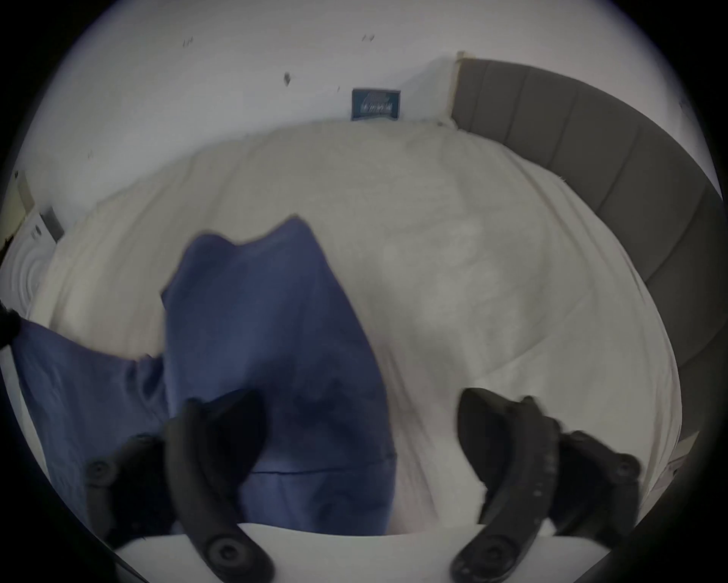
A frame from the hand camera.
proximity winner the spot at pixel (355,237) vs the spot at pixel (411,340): The spot at pixel (411,340).
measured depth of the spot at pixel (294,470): 6.8 cm.
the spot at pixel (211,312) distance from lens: 10.3 cm.
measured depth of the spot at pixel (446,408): 11.1 cm.
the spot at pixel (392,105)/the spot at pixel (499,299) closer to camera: The spot at pixel (499,299).
